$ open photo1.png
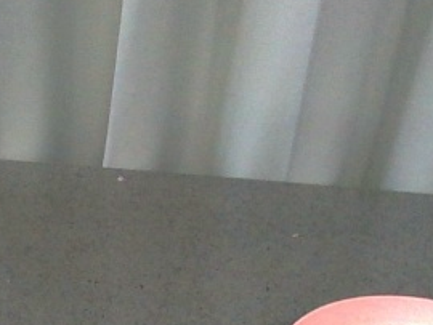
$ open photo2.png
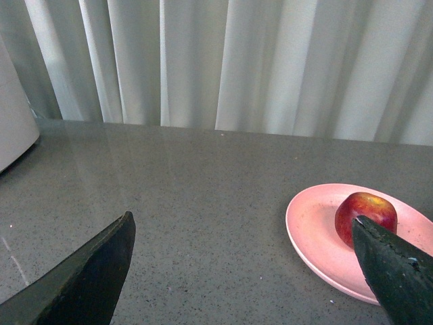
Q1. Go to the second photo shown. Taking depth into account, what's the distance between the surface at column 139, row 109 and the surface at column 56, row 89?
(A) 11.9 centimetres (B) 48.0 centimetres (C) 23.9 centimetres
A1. C

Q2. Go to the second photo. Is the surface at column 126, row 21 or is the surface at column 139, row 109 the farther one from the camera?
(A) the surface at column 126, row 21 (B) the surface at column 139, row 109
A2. B

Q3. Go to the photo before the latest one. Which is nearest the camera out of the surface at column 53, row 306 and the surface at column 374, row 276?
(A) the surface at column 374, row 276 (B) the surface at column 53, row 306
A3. B

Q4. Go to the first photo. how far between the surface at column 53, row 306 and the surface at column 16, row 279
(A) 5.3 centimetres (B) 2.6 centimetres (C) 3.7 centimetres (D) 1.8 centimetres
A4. A

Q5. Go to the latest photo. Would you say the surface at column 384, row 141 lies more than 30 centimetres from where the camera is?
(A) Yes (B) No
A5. A

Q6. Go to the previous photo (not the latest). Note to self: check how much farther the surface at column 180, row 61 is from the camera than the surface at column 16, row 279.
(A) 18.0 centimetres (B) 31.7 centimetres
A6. A

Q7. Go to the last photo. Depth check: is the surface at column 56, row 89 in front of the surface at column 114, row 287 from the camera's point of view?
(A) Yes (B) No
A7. B

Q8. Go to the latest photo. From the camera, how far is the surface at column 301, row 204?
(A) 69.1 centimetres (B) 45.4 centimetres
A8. B

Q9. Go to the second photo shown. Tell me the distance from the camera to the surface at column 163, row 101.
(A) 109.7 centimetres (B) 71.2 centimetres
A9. B

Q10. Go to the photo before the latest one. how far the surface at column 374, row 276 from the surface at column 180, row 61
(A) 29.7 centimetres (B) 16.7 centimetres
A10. A

